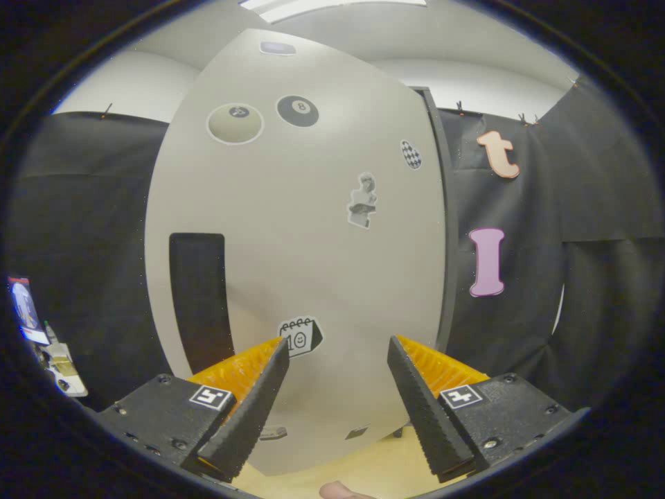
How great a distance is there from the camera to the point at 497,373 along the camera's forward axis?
0.65m

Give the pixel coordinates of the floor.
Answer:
[382, 464]

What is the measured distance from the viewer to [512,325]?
2.154 feet

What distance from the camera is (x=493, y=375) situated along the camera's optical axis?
2.162 ft

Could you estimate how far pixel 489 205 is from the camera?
700mm

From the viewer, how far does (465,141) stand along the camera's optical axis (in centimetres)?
71.2

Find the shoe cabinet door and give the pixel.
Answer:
(298, 263)

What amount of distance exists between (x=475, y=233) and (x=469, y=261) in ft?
0.41

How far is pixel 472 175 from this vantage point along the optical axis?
0.72 meters

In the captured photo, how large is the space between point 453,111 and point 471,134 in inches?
6.36

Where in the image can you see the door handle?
(200, 298)

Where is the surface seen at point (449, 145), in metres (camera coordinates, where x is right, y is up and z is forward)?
(0.491, 0.503, 0.739)

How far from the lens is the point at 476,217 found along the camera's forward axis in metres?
0.72

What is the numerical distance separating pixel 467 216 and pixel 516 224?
0.774 feet

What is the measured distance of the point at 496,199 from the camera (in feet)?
2.25

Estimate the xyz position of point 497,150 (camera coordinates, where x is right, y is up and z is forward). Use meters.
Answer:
(0.708, 0.490, 0.658)

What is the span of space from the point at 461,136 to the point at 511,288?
75.8cm
